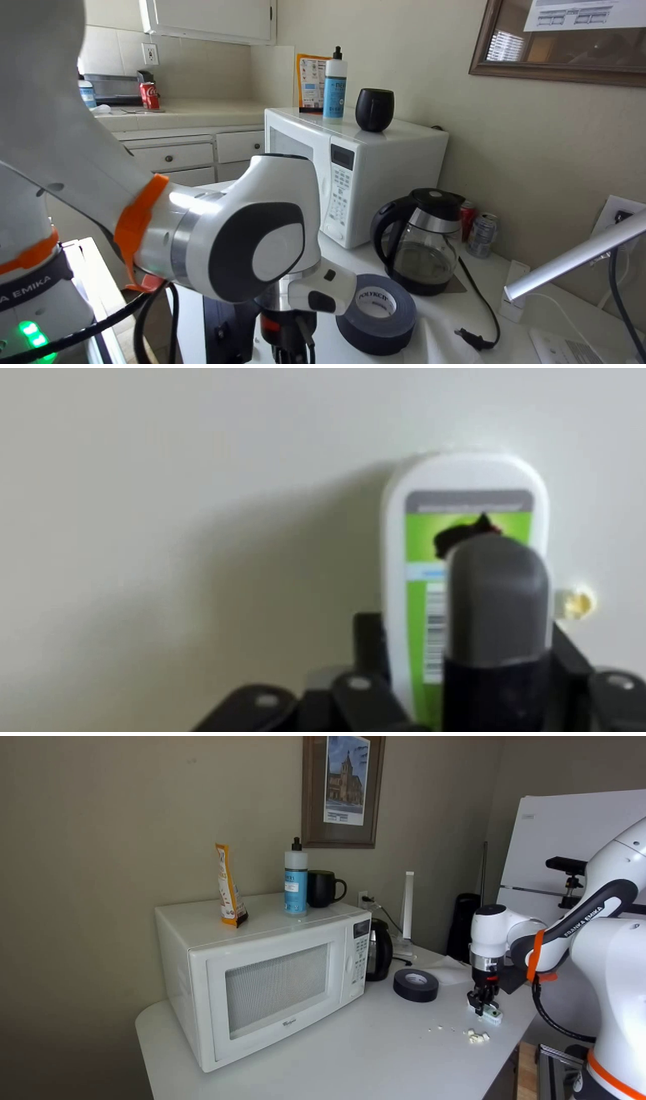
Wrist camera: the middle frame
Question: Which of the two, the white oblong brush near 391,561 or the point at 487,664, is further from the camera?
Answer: the white oblong brush near 391,561

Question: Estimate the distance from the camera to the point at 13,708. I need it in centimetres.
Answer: 23.5 centimetres

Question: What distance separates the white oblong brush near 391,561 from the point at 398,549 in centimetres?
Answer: 0.3 centimetres

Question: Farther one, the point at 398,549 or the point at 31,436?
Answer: the point at 31,436

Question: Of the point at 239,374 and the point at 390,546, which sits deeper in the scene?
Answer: the point at 239,374

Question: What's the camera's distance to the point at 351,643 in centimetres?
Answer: 19.2 centimetres

